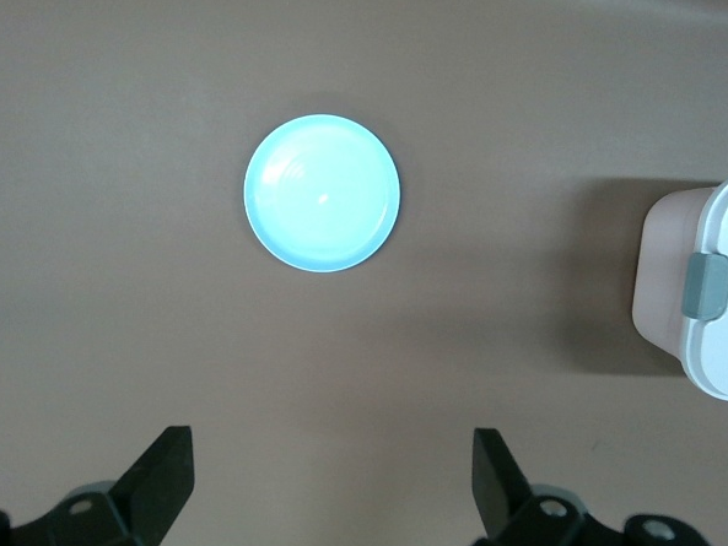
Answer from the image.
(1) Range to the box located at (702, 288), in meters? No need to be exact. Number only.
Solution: 0.46
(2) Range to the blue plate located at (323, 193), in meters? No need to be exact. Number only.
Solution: 0.58
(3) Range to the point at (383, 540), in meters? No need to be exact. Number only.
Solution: 0.66
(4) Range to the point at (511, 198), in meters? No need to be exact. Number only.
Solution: 0.60
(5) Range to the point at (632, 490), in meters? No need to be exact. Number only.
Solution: 0.67
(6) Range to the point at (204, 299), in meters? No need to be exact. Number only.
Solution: 0.60
